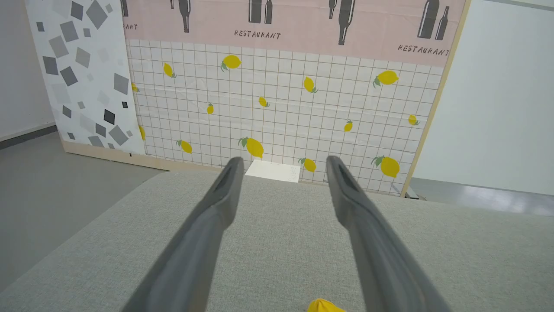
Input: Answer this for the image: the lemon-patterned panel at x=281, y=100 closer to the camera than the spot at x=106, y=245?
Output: no
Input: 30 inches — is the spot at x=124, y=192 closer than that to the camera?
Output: no
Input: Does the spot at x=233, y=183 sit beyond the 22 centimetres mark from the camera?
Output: no
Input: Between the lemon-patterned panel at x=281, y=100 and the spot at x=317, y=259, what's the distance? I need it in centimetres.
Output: 68.2 centimetres
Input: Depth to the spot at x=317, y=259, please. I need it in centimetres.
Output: 26.5 centimetres
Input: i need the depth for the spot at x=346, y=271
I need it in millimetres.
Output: 250 millimetres
